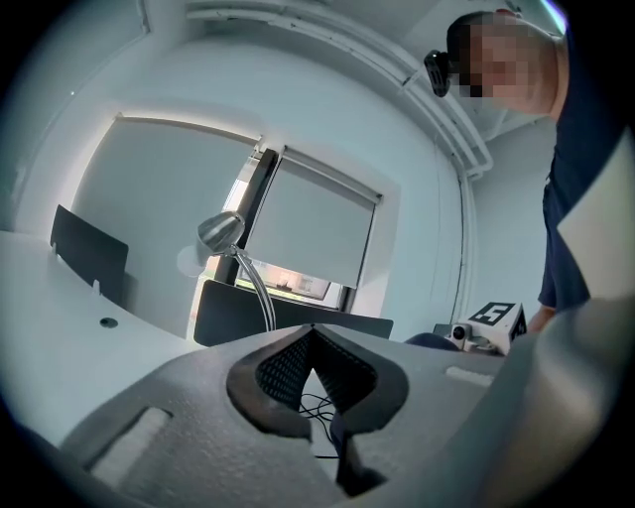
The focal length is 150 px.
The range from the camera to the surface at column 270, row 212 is 0.78 metres.
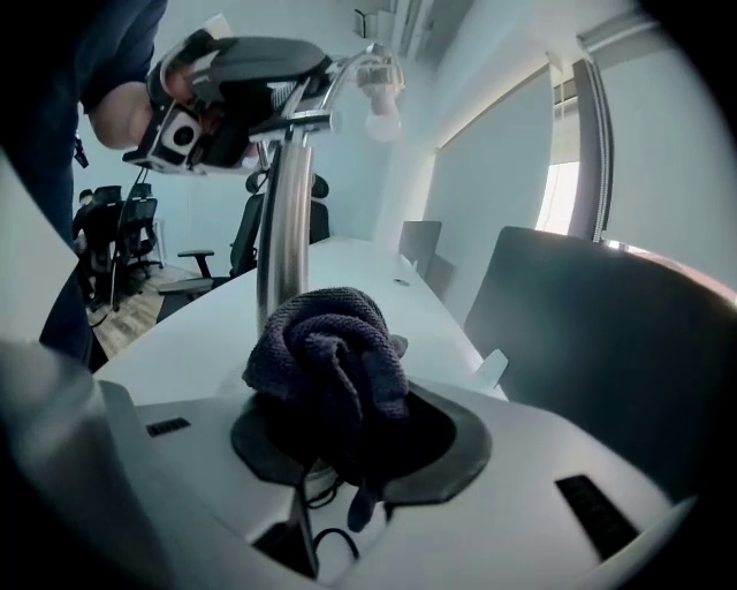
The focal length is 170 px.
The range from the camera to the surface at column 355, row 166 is 1.43 metres.
